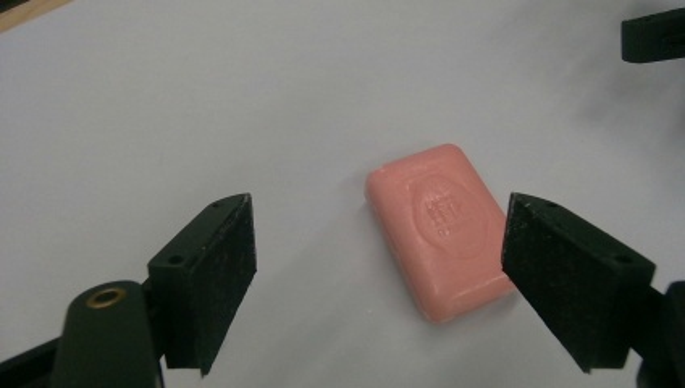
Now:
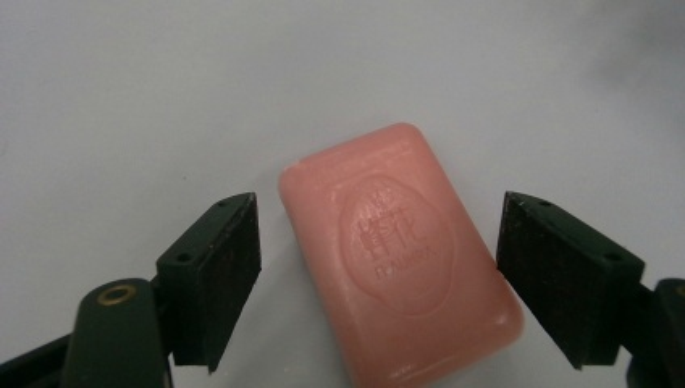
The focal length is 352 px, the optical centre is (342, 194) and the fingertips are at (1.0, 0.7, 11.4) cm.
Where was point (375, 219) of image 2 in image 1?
[436, 201]
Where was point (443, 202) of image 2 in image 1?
[479, 193]
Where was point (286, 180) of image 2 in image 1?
[373, 177]
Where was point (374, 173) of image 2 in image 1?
[433, 174]
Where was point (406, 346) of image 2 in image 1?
[460, 277]
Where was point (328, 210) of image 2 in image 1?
[405, 195]
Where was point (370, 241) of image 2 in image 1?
[434, 214]
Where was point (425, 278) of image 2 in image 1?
[471, 238]
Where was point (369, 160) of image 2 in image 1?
[429, 166]
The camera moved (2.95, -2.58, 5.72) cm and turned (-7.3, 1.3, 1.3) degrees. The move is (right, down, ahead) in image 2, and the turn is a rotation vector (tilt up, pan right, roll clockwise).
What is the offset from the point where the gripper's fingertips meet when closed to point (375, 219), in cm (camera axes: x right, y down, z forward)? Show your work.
Same point in image 1: (436, 201)
Lens distortion: small
With the camera's turn undone = (436, 201) rotated by (7.3, -1.3, -1.3) degrees = (428, 154)
Parallax in y = 154 - 219 = -65 px
Pixels from centre = 154 - 194 = -40 px
Depth = (focal length * move down - pixels from centre * move ahead) / parallax = (352 * (-2.58) - (-40) * 5.72) / (-65) = (-908.16 - (-228.8)) / (-65) = -679.36 / (-65) = 10.5 cm
Right of the camera = (x - centre x) * depth / focal length = (375 - 342) * 10.5 / 352 = 1.0 cm
Down from the camera = (y - centre y) * depth / focal length = (219 - 194) * 10.5 / 352 = 0.7 cm
Offset = (right, down, depth) - fingertips = (1.0, 0.7, 10.5) - (1.0, 0.7, 11.4) = (0.0, 0.0, -0.9) cm
Between the fingers? yes
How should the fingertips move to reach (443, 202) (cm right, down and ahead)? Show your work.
Same point in image 1: (479, 193)
Lens distortion: small
With the camera's turn undone = (479, 193) rotated by (7.3, -1.3, -1.3) degrees = (470, 145)
Parallax in y = 145 - 202 = -57 px
Pixels from centre = 145 - 194 = -49 px
Depth = (focal length * move down - pixels from centre * move ahead) / parallax = (352 * (-2.58) - (-49) * 5.72) / (-57) = (-908.16 - (-280.28)) / (-57) = -627.88 / (-57) = 11.0 cm
Right of the camera = (x - centre x) * depth / focal length = (443 - 342) * 11.0 / 352 = 3.2 cm
Down from the camera = (y - centre y) * depth / focal length = (202 - 194) * 11.0 / 352 = 0.2 cm
Offset = (right, down, depth) - fingertips = (3.2, 0.2, 11.0) - (1.0, 0.7, 11.4) = (2.2, -0.5, -0.4) cm
Between the fingers? maybe
